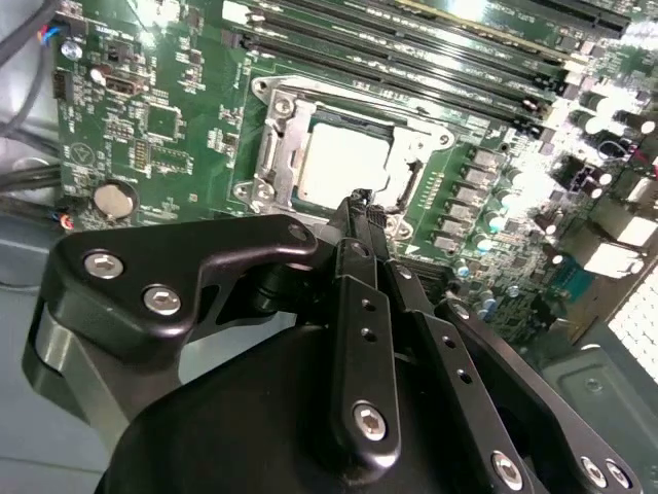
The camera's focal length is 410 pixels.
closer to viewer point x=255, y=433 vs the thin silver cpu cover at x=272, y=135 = Point x=255, y=433.
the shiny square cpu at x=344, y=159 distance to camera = 204 mm.
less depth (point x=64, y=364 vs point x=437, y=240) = Point x=64, y=364.
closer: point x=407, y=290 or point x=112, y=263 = Point x=112, y=263.
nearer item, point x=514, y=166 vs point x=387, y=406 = Point x=387, y=406.
